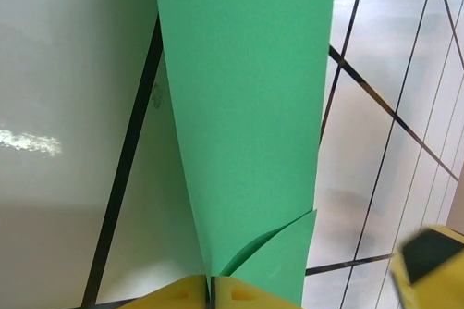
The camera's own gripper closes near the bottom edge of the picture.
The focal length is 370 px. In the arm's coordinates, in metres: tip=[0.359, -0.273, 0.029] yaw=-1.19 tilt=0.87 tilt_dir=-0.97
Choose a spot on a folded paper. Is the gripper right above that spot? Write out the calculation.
Folded paper: pixel (249, 94)
Going straight down, the gripper lands at: (162, 267)
Offset right in the picture ≈ 0.029 m
Offset up in the picture ≈ 0.046 m
Picture right, in the arm's axes = (cos(yaw), sin(yaw)) = (cos(-1.19), sin(-1.19)) = (0.372, -0.928)
Picture up, in the arm's axes = (-sin(yaw), cos(yaw)) = (0.928, 0.372)
Move = offset right × picture right + offset up × picture up = 0.029 × (0.372, -0.928) + 0.046 × (0.928, 0.372) = (0.053, -0.010) m
Goal = tip + move = (0.359, -0.273) + (0.053, -0.010) = (0.412, -0.283) m
Length of the move = √(0.053² + (-0.010)²) = 0.054 m
Lined up (within 0.02 m)? 0.054 ≥ 0.02, so no
